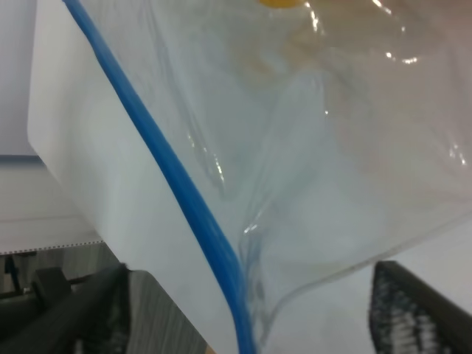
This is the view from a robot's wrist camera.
finger-to-zip strip near (x=184, y=192) gap: 23.4 centimetres
